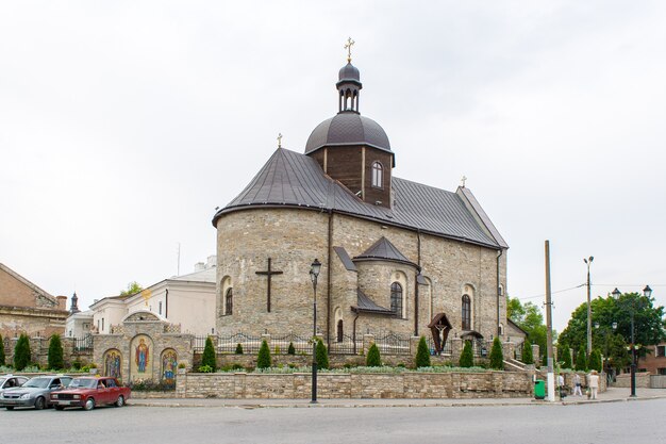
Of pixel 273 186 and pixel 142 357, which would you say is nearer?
pixel 142 357

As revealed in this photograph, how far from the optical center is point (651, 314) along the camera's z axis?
75938 millimetres

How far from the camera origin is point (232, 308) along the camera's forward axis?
38.4m

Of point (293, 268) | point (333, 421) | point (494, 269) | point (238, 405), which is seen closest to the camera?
point (333, 421)

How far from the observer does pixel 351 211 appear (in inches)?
1599

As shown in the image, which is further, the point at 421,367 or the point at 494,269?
the point at 494,269

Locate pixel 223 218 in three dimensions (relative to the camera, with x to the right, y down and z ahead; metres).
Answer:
(-5.40, -0.16, 39.97)

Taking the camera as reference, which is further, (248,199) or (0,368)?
(248,199)

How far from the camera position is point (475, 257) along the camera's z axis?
48.7 meters

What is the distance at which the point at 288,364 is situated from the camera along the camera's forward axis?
33.1m

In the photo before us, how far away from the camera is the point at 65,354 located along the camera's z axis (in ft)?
109

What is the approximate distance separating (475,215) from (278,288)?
62.5 feet

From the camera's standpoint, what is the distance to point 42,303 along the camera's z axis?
4991cm

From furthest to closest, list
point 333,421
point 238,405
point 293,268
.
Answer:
1. point 293,268
2. point 238,405
3. point 333,421

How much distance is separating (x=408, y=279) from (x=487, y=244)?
34.1 ft

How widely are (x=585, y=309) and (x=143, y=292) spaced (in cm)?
4509

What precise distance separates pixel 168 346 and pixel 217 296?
8320 mm

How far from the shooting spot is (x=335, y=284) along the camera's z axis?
38812 mm

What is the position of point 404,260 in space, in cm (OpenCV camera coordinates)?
(362, 193, 4066)

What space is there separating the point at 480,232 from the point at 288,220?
54.3 ft

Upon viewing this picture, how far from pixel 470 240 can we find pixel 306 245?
13283 millimetres

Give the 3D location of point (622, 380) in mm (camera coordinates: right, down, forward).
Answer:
(19531, 10679, 54344)

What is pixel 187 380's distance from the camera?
29.4 m
